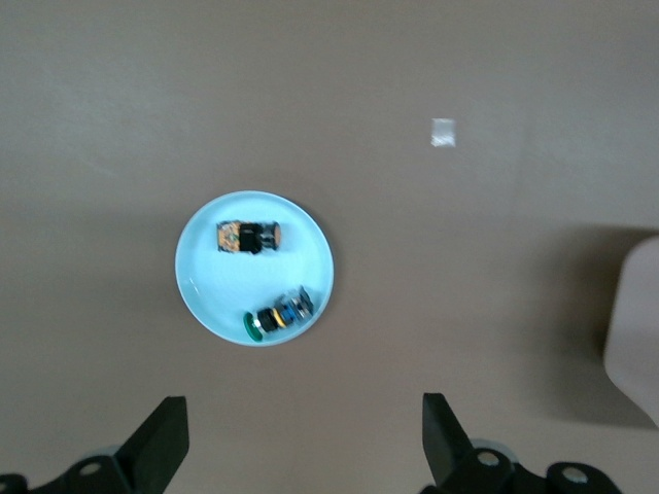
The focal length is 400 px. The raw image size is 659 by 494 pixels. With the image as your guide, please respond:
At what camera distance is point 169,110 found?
0.456m

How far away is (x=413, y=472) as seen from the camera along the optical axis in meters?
0.532

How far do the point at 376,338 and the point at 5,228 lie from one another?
1.559ft

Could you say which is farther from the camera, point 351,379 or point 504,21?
point 351,379

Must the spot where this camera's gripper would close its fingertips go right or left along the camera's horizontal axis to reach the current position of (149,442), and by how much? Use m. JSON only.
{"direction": "left", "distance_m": 0.044}

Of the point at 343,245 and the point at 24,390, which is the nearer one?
the point at 343,245

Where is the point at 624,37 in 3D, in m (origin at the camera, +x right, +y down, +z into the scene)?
(0.318, -0.234, 0.433)

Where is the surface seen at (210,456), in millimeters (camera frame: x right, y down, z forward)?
(-165, 276, 534)

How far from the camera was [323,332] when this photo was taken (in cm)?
50.0

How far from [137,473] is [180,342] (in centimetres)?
42.0

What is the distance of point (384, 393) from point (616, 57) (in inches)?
18.64

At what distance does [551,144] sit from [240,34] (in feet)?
1.223

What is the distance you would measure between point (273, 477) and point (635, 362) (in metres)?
0.460

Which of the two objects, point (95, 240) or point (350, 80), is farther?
point (95, 240)

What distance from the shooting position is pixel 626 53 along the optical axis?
1.428ft

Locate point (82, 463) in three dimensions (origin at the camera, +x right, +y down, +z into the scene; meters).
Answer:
(-0.065, 0.055, 0.103)

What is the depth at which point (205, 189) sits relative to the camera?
1.547 ft

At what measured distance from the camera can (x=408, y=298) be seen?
490 millimetres

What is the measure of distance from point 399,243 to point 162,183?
0.290 meters

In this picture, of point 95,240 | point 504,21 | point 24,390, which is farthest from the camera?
point 24,390

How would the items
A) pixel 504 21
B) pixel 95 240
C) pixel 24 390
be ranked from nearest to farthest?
1. pixel 504 21
2. pixel 95 240
3. pixel 24 390

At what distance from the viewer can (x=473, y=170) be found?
46.1 cm

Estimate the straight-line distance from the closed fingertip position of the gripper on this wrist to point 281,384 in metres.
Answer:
0.370

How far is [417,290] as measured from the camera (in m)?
0.488

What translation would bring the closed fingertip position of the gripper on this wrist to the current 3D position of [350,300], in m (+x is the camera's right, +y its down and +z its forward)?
(0.032, -0.003, 0.328)

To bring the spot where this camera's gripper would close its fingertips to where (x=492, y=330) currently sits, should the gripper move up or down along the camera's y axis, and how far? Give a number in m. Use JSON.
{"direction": "down", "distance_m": 0.037}

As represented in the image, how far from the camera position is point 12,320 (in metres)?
0.505
